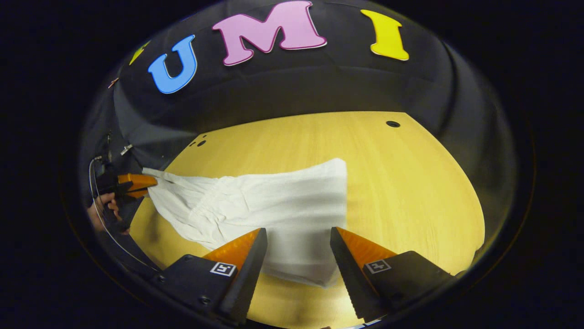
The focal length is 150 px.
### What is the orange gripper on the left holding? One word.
Fabric

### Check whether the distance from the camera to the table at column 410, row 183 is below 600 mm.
Yep.

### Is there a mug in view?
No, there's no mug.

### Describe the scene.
A white piece of fabric lies on a light wooden table, with its left end held by another orange and black gripper. Two open orange and black gripper jaws are in the foreground. Behind the table, colorful letters spelling UMI are on a dark backdrop.

